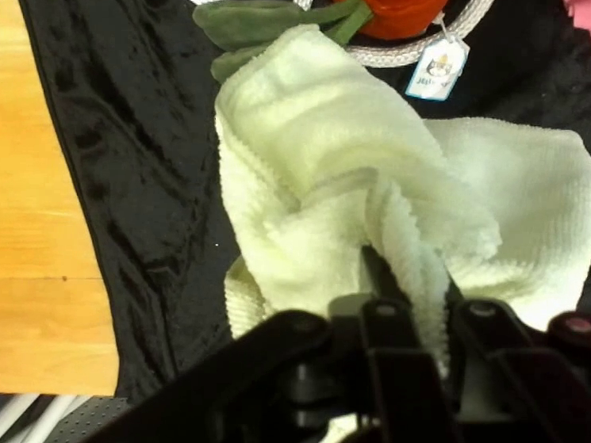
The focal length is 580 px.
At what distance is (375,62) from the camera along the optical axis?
0.420m

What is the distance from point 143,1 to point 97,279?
0.261 m

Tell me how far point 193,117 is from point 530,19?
257 millimetres

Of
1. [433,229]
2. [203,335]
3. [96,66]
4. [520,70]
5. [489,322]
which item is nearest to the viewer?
[489,322]

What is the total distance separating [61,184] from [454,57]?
0.339 m

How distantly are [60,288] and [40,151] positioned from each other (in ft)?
0.461

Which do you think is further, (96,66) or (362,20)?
(96,66)

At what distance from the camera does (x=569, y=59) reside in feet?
1.353

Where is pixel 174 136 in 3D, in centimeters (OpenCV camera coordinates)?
(-9.8, -6.9, 46.9)

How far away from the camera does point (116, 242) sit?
1.688 feet

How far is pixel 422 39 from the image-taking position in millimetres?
410

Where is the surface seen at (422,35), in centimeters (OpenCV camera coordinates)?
(9.0, -13.2, 40.8)

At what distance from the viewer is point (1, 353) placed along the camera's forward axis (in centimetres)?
60.7

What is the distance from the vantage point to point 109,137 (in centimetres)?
47.4

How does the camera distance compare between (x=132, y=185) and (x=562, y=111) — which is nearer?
(x=562, y=111)

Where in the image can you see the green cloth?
(332,130)

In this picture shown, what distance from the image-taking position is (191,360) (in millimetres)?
576

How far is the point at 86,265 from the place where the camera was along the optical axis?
0.541 metres
